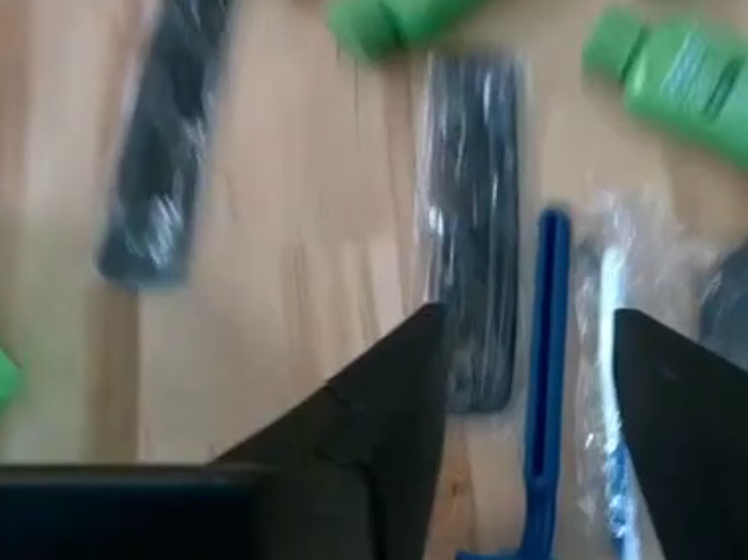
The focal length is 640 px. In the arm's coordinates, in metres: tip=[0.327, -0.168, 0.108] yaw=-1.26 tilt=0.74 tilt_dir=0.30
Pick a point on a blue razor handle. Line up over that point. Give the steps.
Blue razor handle: at (545, 349)
Spot straight below the gripper: (504, 413)
Error right in the picture ≈ 0.012 m
Error up in the picture ≈ 0.018 m
Picture right, in the arm's axes = (cos(yaw), sin(yaw)) = (cos(-1.26), sin(-1.26)) = (0.306, -0.952)
Picture up, in the arm's axes = (-sin(yaw), cos(yaw)) = (0.952, 0.306)
Move = error right × picture right + error up × picture up = 0.012 × (0.306, -0.952) + 0.018 × (0.952, 0.306) = (0.021, -0.006) m
Goal = tip + move = (0.327, -0.168) + (0.021, -0.006) = (0.348, -0.174) m
Distance to move = √(0.021² + (-0.006)²) = 0.022 m
Lined up before moving (within 0.02 m)? 0.022 ≥ 0.02, so no
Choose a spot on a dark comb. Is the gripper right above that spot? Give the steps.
Dark comb: at (477, 250)
Spot straight below the gripper: (504, 413)
Error right in the picture ≈ -0.008 m
Error up in the picture ≈ 0.049 m
Picture right, in the arm's axes = (cos(yaw), sin(yaw)) = (cos(-1.26), sin(-1.26)) = (0.306, -0.952)
Picture up, in the arm's axes = (-sin(yaw), cos(yaw)) = (0.952, 0.306)
Move = error right × picture right + error up × picture up = -0.008 × (0.306, -0.952) + 0.049 × (0.952, 0.306) = (0.044, 0.023) m
Goal = tip + move = (0.327, -0.168) + (0.044, 0.023) = (0.371, -0.145) m
Distance to move = √(0.044² + 0.023²) = 0.050 m
Lined up (within 0.02 m)? 0.050 ≥ 0.02, so no
